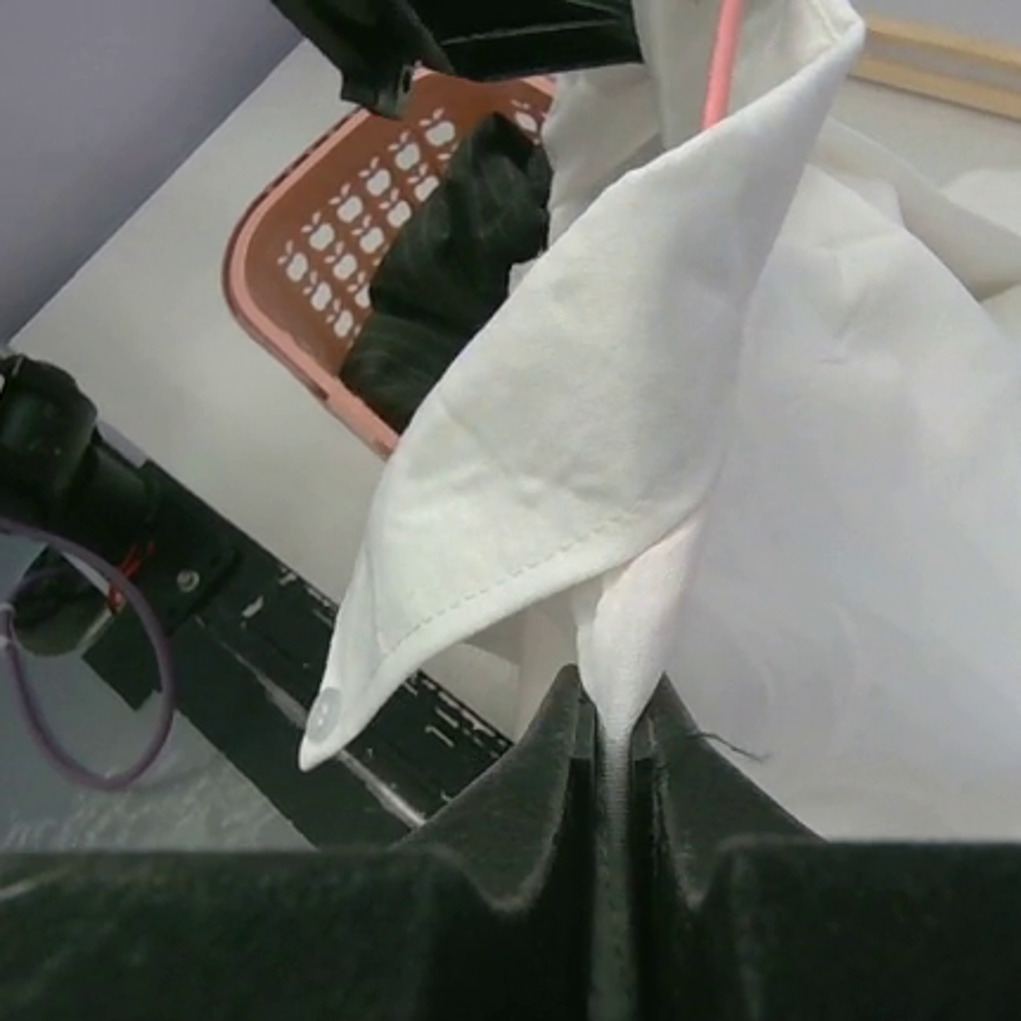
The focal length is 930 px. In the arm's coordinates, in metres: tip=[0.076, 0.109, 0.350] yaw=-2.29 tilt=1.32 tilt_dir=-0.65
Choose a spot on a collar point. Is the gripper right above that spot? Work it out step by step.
Collar point: pixel (612, 709)
Spot straight below the gripper: (615, 679)
Offset right in the picture ≈ 0.007 m
Offset up in the picture ≈ -0.013 m
Picture right, in the arm's axes = (cos(yaw), sin(yaw)) = (cos(-2.29), sin(-2.29)) = (-0.659, -0.752)
Picture up, in the arm's axes = (-sin(yaw), cos(yaw)) = (0.752, -0.659)
Move = offset right × picture right + offset up × picture up = 0.007 × (-0.659, -0.752) + (-0.013) × (0.752, -0.659) = (-0.014, 0.003) m
Target = tip + move = (0.076, 0.109) + (-0.014, 0.003) = (0.062, 0.112) m
Distance to move = √((-0.014)² + 0.003²) = 0.014 m
Lined up (within 0.02 m)? 0.014 < 0.02, so yes
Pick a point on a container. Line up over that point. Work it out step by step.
Container: pixel (299, 261)
Spot straight below the gripper: (615, 679)
Offset right in the picture ≈ -0.231 m
Offset up in the picture ≈ 0.316 m
Picture right, in the arm's axes = (cos(yaw), sin(yaw)) = (cos(-2.29), sin(-2.29)) = (-0.659, -0.752)
Picture up, in the arm's axes = (-sin(yaw), cos(yaw)) = (0.752, -0.659)
Move = offset right × picture right + offset up × picture up = -0.231 × (-0.659, -0.752) + 0.316 × (0.752, -0.659) = (0.390, -0.035) m
Target = tip + move = (0.076, 0.109) + (0.390, -0.035) = (0.466, 0.074) m
Distance to move = √(0.390² + (-0.035)²) = 0.392 m
Lined up before moving (within 0.02 m)? 0.392 ≥ 0.02, so no
